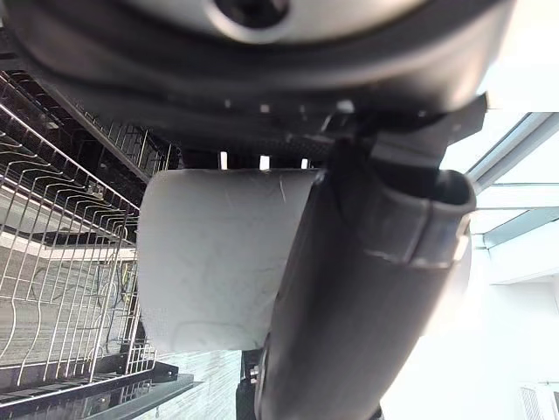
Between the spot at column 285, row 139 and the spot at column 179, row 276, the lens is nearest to the spot at column 285, row 139.
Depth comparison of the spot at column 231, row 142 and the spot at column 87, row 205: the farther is the spot at column 87, row 205.
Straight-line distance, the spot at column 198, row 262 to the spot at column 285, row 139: 49 mm.
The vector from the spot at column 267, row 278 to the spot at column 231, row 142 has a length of 43 mm.
